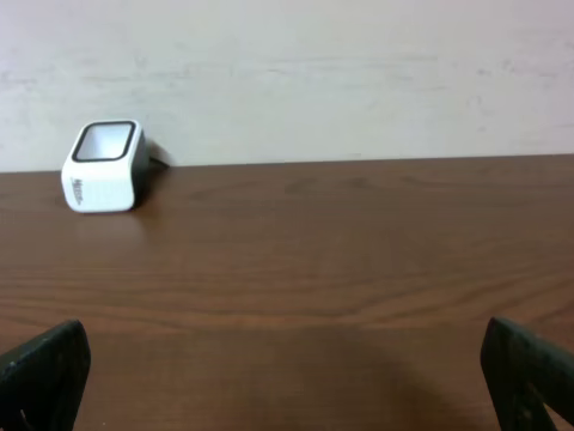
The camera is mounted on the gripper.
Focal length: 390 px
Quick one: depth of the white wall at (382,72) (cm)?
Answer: Depth: 54.2 cm.
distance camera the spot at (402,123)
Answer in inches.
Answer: It's 22.8 in away.
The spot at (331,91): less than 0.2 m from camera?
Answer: Nope
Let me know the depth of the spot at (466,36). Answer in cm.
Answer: 51.9 cm or so.
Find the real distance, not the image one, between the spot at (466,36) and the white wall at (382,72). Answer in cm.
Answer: I'd say 11.8 cm.
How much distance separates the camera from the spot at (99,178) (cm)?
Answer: About 47.2 cm from the camera.
